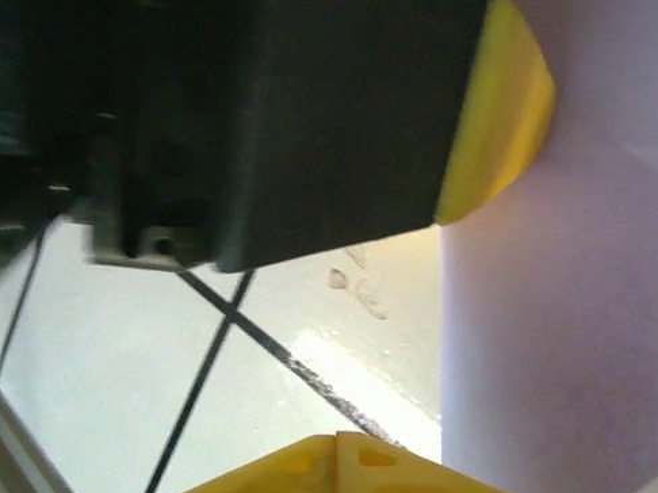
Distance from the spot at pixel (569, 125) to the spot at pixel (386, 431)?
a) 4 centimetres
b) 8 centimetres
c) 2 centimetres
b
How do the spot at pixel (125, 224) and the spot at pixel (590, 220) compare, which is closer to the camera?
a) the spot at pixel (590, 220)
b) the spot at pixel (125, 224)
b
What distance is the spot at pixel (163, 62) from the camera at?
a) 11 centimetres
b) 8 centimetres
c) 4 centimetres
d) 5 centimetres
b
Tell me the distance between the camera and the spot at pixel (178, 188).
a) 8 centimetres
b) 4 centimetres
a
